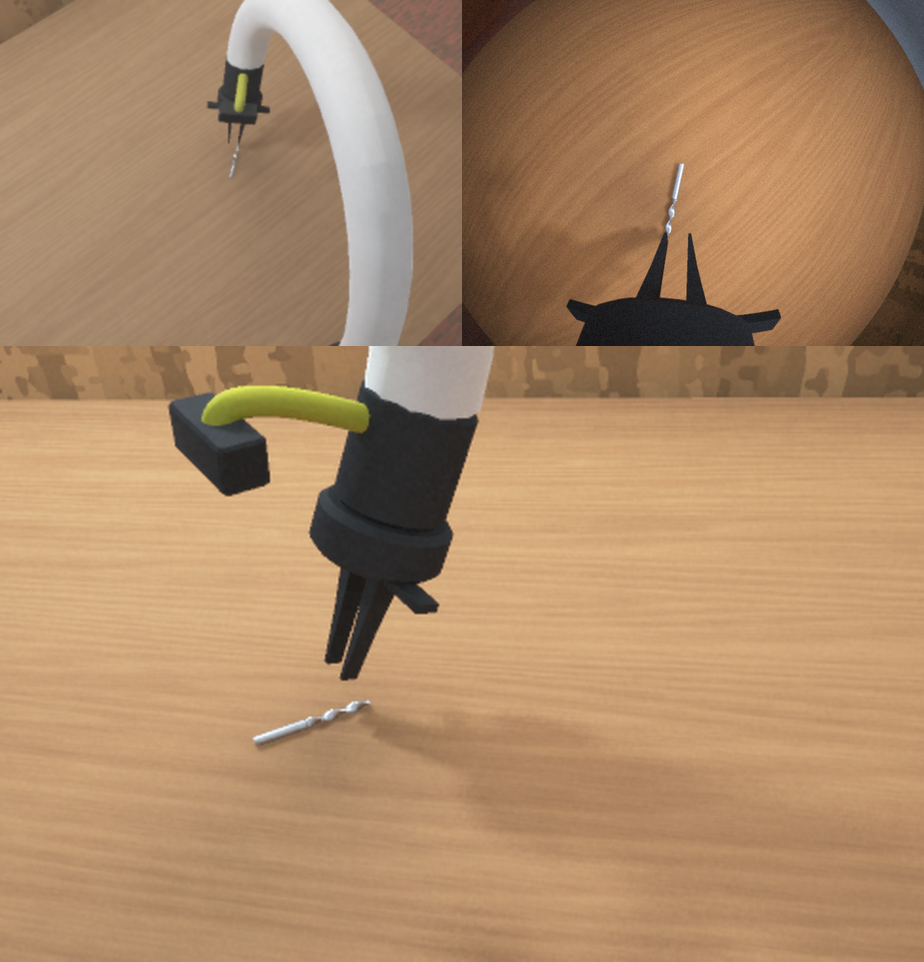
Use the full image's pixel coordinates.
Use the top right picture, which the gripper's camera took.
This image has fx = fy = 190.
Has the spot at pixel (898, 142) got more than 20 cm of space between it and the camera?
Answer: Yep.
